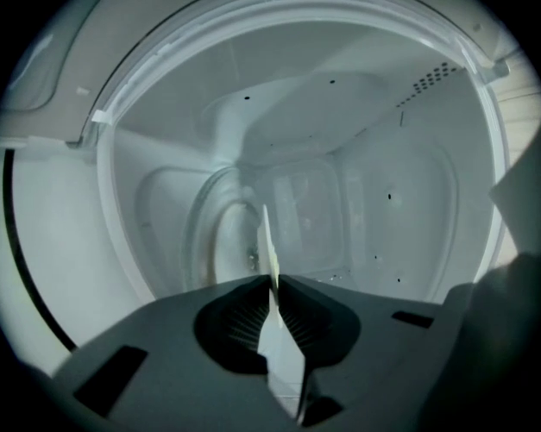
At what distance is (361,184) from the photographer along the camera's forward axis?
6.81 inches

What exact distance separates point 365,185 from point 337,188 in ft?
0.242

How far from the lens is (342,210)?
0.790ft

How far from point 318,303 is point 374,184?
0.550 feet

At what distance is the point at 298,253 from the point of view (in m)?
0.289

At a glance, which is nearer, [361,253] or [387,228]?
[387,228]

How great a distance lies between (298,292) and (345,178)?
0.690 ft

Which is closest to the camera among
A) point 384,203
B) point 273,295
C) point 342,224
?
point 273,295

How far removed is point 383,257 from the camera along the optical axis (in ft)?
0.488

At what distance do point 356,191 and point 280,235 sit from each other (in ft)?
0.579

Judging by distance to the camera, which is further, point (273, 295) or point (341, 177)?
point (341, 177)

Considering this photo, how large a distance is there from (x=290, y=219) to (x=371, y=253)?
6.56 inches

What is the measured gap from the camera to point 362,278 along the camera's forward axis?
0.208 meters

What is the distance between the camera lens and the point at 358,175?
17.3cm

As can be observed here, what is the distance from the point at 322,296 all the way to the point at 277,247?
0.231 metres

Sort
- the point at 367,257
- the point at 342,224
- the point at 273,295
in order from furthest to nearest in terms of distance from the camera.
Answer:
the point at 342,224 → the point at 367,257 → the point at 273,295

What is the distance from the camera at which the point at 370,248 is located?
0.180 metres

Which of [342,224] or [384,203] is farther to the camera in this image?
[342,224]

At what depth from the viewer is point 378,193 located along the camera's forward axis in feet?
0.463

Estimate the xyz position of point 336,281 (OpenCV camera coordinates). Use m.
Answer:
(0.149, 0.150, 0.258)

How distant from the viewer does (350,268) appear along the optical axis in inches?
9.96

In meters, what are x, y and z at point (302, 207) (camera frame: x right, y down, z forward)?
(0.066, -0.018, 0.263)

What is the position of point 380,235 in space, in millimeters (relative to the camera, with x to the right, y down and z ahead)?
(157, 30, 151)
